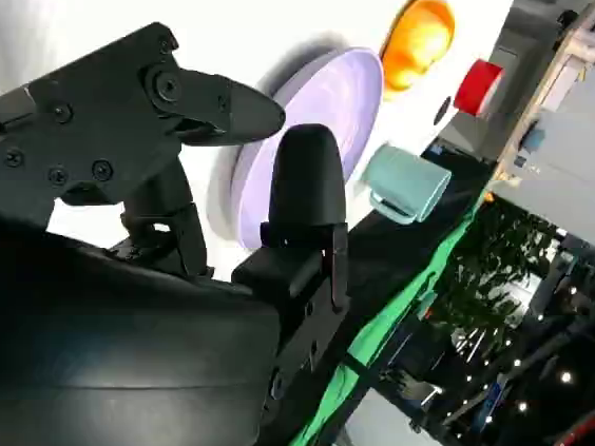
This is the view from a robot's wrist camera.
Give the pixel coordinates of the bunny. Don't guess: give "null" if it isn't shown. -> null
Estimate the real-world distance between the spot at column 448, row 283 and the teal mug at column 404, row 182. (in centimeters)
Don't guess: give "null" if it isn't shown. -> The real-world distance between the spot at column 448, row 283 and the teal mug at column 404, row 182 is approximately 411 cm.
